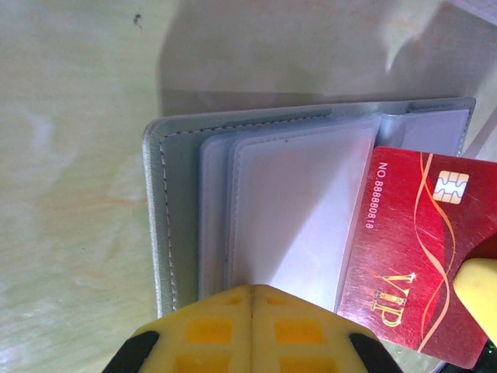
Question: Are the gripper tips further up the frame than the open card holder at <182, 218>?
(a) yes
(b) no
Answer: b

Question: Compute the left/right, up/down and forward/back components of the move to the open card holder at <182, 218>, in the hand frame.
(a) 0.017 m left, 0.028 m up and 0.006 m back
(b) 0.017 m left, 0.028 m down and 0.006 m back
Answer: a

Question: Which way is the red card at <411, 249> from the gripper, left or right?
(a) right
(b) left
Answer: a

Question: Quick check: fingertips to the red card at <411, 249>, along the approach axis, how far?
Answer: 0.018 m

